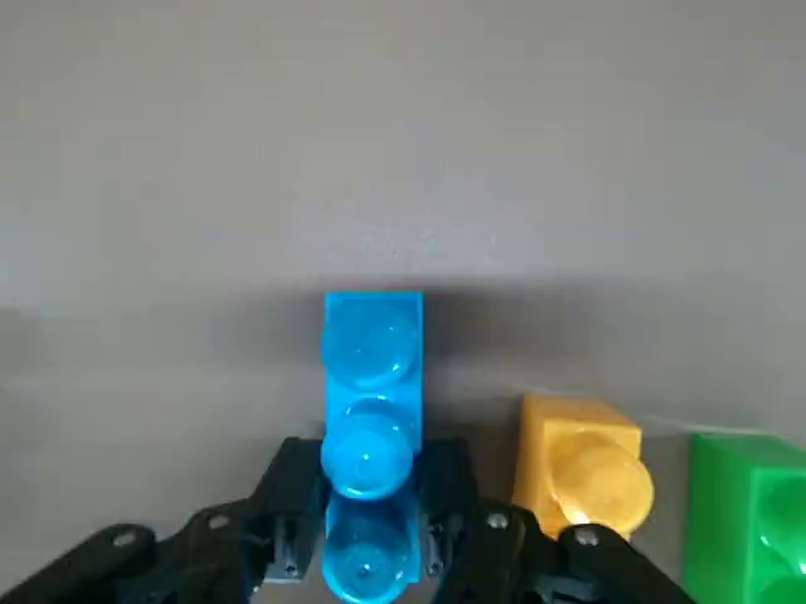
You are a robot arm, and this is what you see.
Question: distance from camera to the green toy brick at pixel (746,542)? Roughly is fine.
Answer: 15cm.

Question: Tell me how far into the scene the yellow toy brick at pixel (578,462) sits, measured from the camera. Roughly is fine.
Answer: 14cm.

